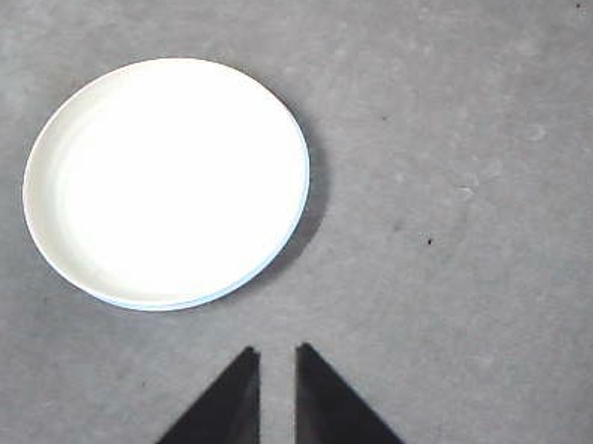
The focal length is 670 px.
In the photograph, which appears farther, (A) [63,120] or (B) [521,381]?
(A) [63,120]

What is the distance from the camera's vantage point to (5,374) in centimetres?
46.5

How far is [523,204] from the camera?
47.6 cm

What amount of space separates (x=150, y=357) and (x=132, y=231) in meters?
0.09

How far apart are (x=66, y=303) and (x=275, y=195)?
0.17 m

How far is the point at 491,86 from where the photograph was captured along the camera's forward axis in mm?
521

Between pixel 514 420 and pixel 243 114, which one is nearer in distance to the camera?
pixel 514 420

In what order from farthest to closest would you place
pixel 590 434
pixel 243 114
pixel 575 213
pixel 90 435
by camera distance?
pixel 243 114
pixel 575 213
pixel 90 435
pixel 590 434

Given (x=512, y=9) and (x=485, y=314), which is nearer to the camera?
(x=485, y=314)

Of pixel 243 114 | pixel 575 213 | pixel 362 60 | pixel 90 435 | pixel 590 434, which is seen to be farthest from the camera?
pixel 362 60

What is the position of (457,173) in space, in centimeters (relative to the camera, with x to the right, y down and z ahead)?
(11.6, -3.5, 49.2)

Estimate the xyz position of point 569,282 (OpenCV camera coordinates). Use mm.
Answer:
(178, 39, 450)

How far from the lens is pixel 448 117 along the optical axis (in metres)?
0.51

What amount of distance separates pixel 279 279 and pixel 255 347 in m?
0.05

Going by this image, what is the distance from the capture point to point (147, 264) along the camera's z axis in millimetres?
472

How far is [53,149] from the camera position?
0.51 metres

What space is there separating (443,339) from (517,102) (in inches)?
7.63

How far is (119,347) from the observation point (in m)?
0.46

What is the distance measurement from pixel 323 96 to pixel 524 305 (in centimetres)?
21.7

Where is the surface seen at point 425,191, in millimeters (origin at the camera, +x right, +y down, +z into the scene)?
(92, -22, 488)

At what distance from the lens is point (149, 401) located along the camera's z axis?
1.462ft

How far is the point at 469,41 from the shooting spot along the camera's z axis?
1.778 ft

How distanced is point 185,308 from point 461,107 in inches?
10.01
